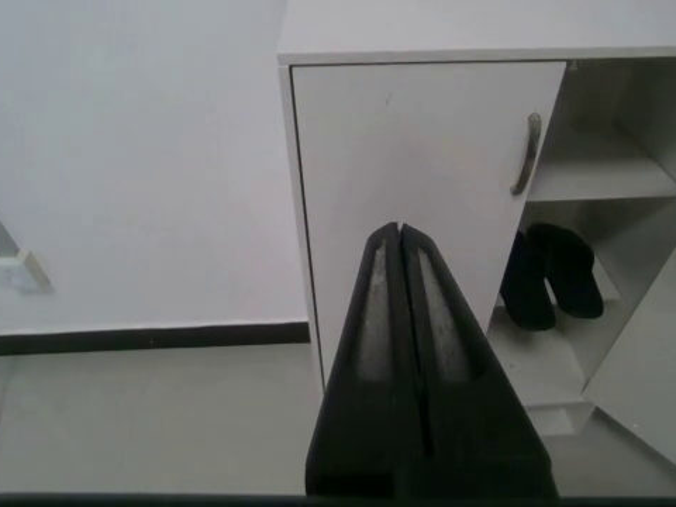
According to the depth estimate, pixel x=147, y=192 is seventy-seven centimetres from the camera.
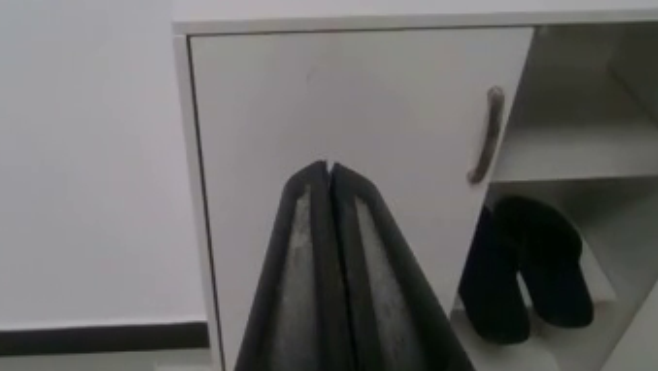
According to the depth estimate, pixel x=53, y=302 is ninety-five centimetres from the camera.
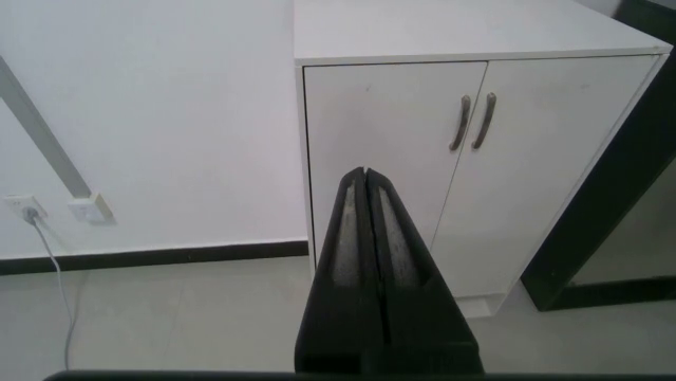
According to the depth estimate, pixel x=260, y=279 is one hundred two centimetres from the camera.
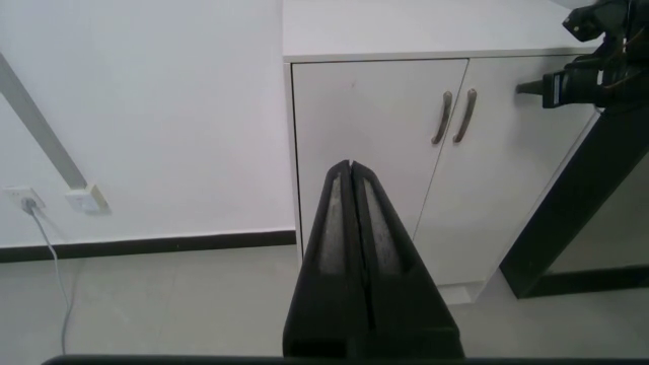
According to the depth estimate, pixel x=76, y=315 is ninety-two centimetres from the camera.
